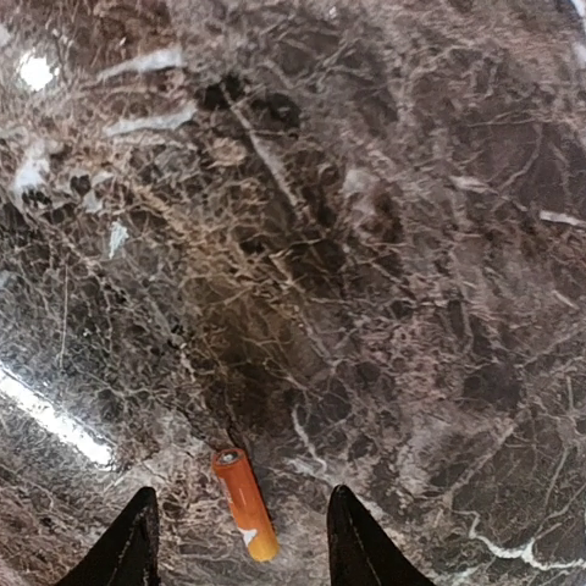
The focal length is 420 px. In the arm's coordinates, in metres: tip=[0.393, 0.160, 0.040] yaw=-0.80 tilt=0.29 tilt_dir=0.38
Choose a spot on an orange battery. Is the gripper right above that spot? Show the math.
Orange battery: at (232, 469)
Where the gripper would land: (235, 464)
Gap right in the picture ≈ -0.001 m
Gap up in the picture ≈ -0.001 m
Picture right, in the arm's axes = (cos(yaw), sin(yaw)) = (cos(-0.80), sin(-0.80)) = (0.697, -0.717)
Picture up, in the arm's axes = (-sin(yaw), cos(yaw)) = (0.717, 0.697)
Move = gap right · picture right + gap up · picture up = -0.001 · (0.697, -0.717) + (-0.001) · (0.717, 0.697) = (-0.001, 0.000) m
Goal = tip + move = (0.393, 0.160) + (-0.001, 0.000) = (0.392, 0.160) m
Length of the move = √((-0.001)² + 0.000²) = 0.001 m
Lined up (within 0.02 m)? 0.001 < 0.02, so yes
